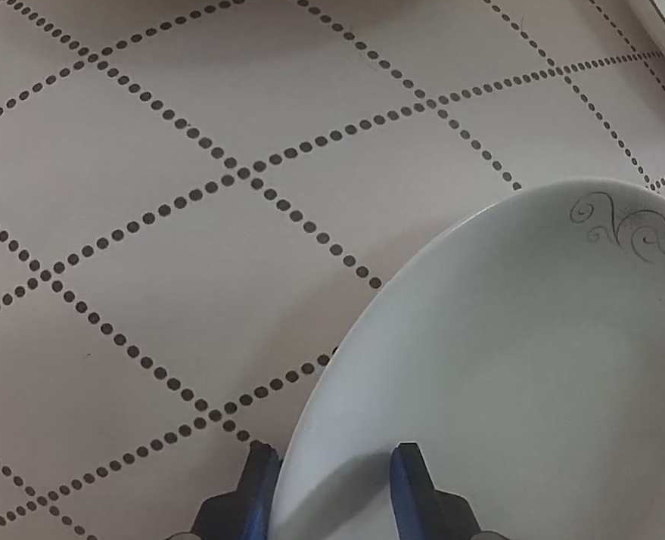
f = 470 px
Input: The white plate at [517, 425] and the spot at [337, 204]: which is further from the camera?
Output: That would be the white plate at [517, 425].
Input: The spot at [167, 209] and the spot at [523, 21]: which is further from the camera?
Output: That would be the spot at [523, 21].
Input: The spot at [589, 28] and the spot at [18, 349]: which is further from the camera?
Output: That would be the spot at [589, 28].
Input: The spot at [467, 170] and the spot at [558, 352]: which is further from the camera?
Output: That would be the spot at [558, 352].
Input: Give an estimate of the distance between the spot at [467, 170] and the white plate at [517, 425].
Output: approx 8.8cm
